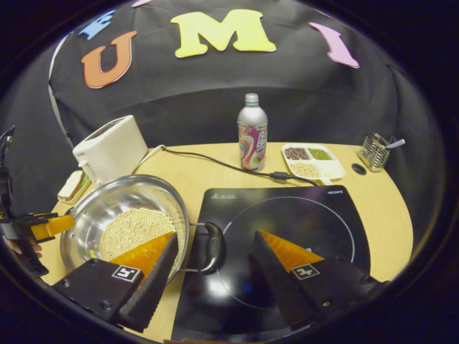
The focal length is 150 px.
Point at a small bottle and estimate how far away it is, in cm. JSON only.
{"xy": [252, 121], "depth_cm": 28.3}
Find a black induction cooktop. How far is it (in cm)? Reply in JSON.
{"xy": [280, 213], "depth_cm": 21.5}
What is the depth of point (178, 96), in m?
0.490
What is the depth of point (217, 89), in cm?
46.5
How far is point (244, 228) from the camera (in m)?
0.207
